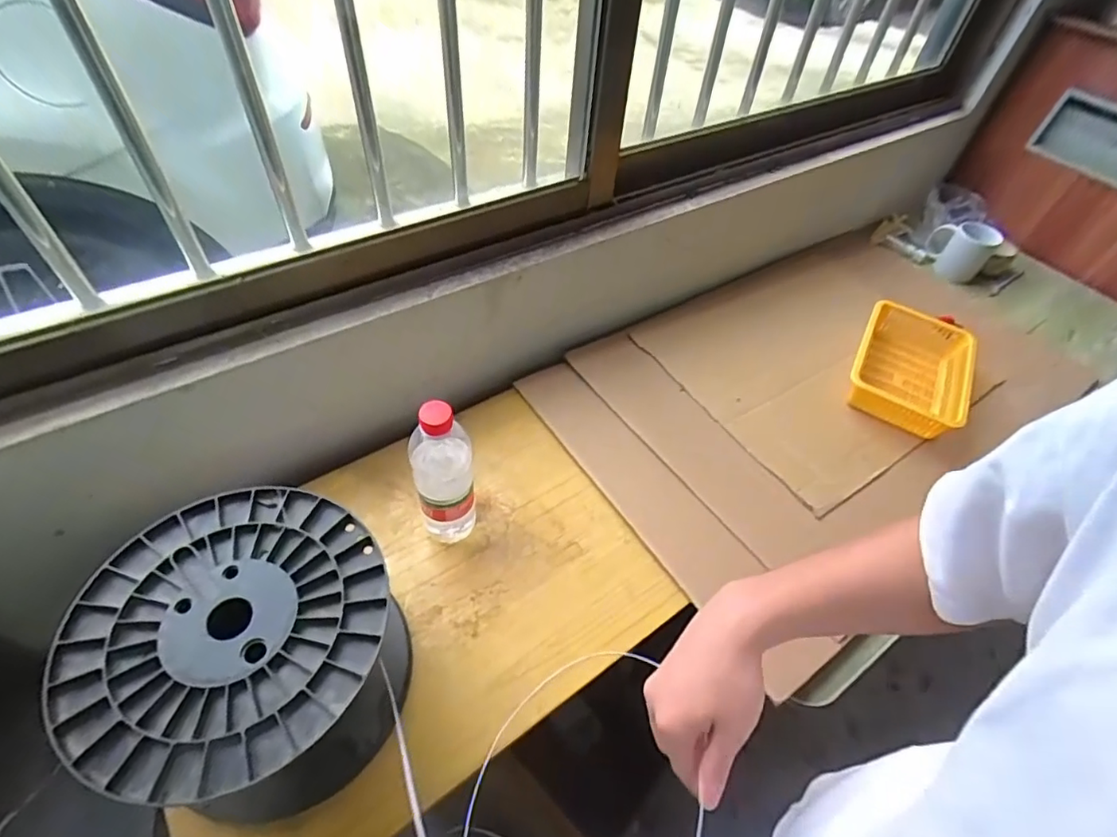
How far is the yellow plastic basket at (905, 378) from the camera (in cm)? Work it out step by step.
Opposite edges: (856, 352), (972, 392)
Physical size ~ 20.2 cm
Size in the image = sqrt((972 - 856)**2 + (392 - 352)**2) = 123 px
Focal length ~ 550 px
Distance from the camera = focal length * physical size / size in the image = 550 * 20.2 / 123 = 90.3 cm
